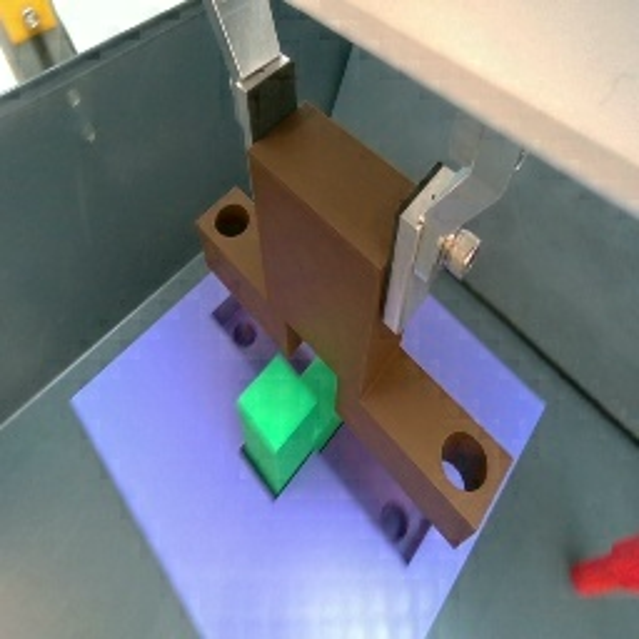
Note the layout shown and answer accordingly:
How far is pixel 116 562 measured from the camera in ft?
0.86

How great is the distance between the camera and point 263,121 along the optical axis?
0.14 meters

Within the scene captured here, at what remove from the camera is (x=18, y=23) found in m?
0.27

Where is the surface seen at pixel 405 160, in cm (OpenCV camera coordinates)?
(9.4, -11.9, 39.1)

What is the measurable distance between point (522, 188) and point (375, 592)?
0.28 m

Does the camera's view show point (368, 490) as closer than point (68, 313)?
Yes

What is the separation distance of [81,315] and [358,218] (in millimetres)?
280

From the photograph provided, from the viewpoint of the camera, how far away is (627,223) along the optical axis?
1.009 ft

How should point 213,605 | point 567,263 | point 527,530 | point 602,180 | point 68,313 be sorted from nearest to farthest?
point 602,180 < point 213,605 < point 527,530 < point 68,313 < point 567,263

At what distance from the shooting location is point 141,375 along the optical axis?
26.3 centimetres

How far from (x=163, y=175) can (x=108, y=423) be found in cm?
16.1

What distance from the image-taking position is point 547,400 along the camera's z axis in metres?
0.33

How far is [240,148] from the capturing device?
1.219ft

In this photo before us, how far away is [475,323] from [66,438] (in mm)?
353

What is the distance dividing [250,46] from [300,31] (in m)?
0.27

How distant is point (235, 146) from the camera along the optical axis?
36.7cm

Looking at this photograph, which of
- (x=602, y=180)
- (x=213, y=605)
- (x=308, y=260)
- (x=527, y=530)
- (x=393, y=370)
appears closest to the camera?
(x=602, y=180)

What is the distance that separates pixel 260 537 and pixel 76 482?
6.08 inches

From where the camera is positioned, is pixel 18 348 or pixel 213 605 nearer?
pixel 213 605

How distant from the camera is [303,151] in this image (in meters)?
0.14

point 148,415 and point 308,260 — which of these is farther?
point 148,415

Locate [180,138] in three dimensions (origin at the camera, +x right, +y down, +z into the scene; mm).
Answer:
(-111, -114, 326)

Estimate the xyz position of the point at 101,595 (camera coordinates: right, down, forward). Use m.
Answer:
(-0.139, 0.137, 0.254)
